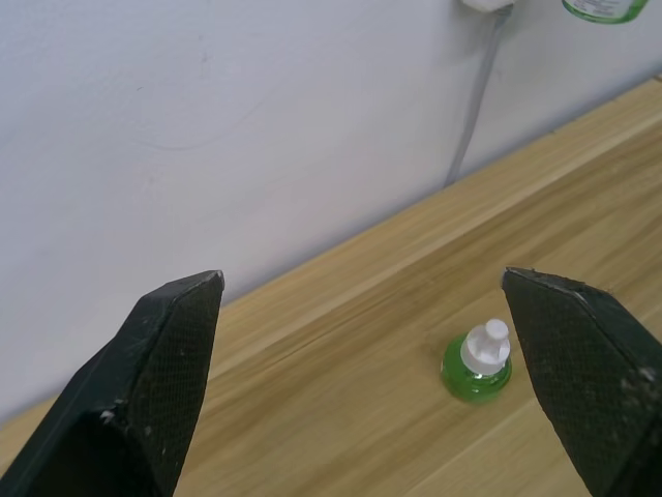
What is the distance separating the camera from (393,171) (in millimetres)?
377

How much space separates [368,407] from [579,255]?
0.222m

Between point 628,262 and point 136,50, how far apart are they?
388mm

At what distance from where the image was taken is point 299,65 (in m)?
0.256

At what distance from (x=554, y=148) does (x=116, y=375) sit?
0.460m

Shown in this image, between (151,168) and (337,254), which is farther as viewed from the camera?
(337,254)

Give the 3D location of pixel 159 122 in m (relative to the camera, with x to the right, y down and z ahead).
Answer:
(-0.097, -0.070, 0.227)

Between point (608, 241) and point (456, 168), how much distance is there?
0.498ft

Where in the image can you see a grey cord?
[471,114]

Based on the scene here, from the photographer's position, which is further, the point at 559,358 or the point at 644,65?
the point at 644,65

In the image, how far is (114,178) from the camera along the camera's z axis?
0.760 ft

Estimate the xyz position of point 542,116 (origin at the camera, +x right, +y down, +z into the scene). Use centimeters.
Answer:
(23.1, -14.4, 44.2)

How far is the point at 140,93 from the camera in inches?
8.34

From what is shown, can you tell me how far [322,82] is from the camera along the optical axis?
0.274 meters

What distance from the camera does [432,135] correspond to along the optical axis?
0.374m

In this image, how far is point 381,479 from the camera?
255 millimetres

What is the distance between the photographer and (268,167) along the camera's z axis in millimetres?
292

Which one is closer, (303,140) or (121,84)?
(121,84)
